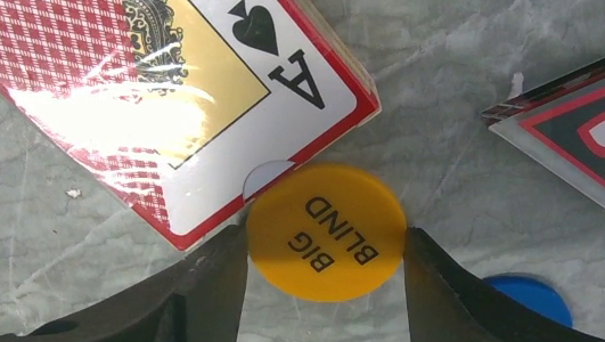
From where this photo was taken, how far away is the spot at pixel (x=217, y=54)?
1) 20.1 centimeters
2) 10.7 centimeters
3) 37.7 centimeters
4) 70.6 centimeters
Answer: 2
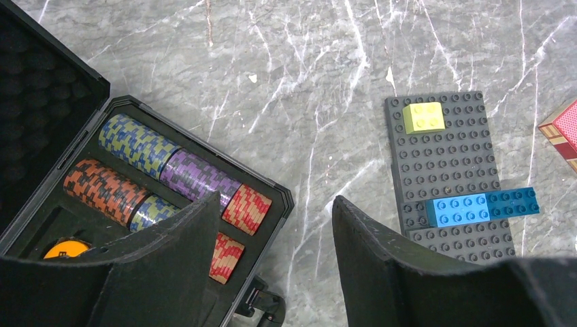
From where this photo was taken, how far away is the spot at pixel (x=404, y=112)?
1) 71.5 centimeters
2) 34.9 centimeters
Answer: 2
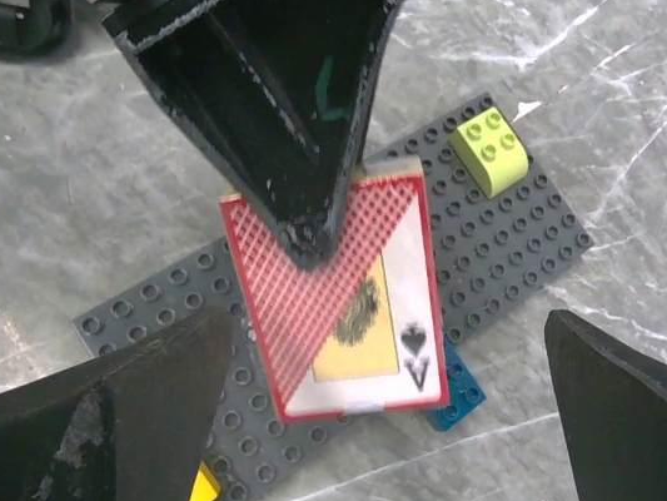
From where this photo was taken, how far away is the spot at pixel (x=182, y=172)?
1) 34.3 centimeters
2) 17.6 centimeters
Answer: 1
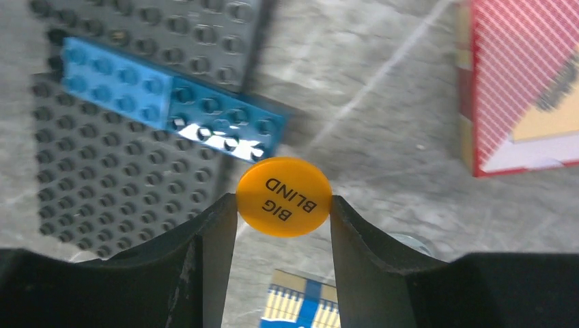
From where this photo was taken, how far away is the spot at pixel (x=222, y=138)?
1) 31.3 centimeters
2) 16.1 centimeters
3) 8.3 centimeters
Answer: 2
